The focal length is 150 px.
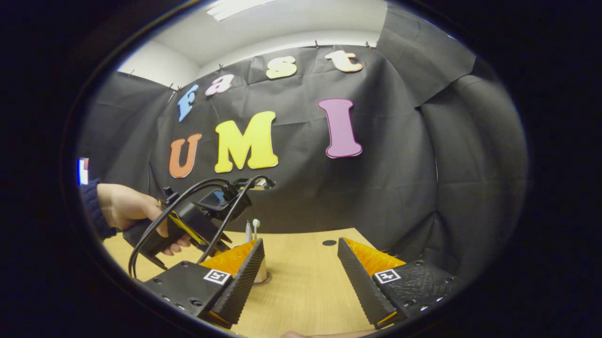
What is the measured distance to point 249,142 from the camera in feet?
2.249

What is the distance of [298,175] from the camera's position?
2.069 feet

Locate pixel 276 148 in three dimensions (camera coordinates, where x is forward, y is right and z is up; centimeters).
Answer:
(65.7, -11.4, 12.4)

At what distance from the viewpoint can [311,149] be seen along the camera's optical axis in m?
0.620

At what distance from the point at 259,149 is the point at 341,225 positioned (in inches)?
21.35

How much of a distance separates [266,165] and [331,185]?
0.992ft

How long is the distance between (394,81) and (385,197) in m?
0.705

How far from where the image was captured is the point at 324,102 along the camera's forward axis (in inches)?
23.23

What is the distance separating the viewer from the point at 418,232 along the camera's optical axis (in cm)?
51.7

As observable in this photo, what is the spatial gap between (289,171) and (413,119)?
66.6cm

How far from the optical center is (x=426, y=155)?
20.39 inches

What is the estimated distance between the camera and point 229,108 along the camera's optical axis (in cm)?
73.9

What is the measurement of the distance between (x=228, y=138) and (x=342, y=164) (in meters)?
0.584

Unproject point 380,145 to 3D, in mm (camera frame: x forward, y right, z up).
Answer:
(578, 337, 133)

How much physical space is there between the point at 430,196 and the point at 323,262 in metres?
0.588

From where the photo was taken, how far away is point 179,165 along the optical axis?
0.745 meters

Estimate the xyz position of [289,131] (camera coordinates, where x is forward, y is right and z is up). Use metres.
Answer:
(0.655, -0.061, 0.215)

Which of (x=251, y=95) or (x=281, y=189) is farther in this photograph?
(x=251, y=95)

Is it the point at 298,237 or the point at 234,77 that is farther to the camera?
the point at 234,77

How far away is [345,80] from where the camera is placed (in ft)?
2.067
